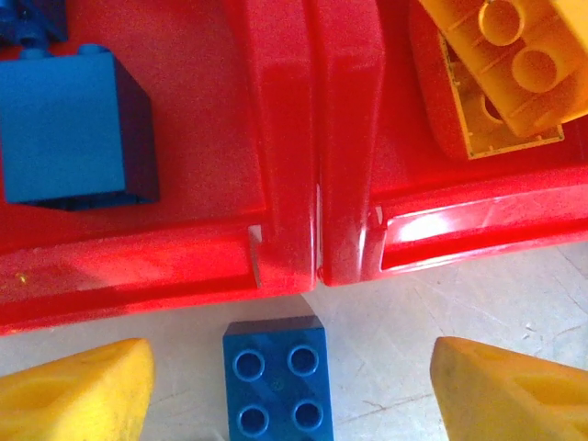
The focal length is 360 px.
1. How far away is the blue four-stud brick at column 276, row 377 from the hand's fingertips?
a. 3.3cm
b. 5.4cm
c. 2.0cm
c
